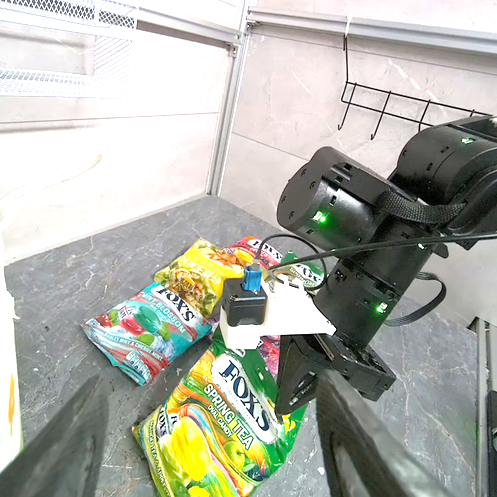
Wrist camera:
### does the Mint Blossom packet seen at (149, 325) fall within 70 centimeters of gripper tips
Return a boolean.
True

